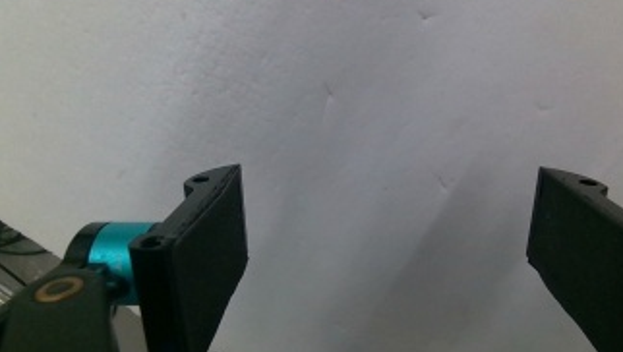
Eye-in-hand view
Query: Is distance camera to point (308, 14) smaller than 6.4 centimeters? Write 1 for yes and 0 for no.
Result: 0
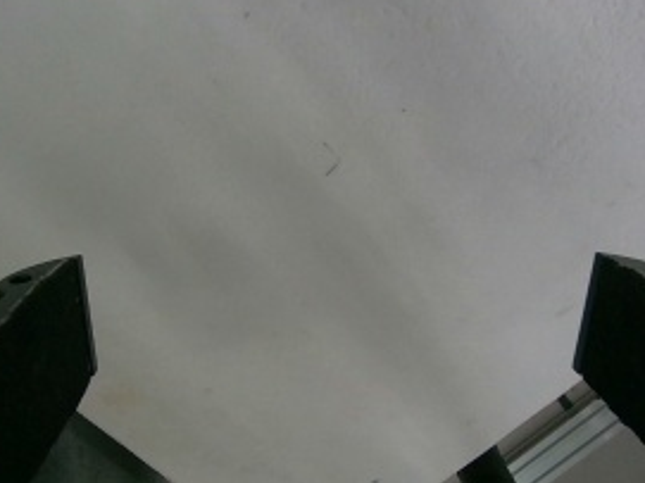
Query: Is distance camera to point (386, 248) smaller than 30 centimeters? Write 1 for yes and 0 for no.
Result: 1
